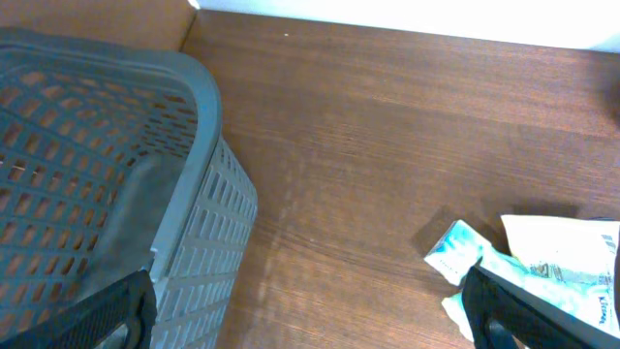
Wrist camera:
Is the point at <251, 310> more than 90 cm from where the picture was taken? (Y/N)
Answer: N.
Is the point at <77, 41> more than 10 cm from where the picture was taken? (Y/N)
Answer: Y.
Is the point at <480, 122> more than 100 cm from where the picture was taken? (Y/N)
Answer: N.
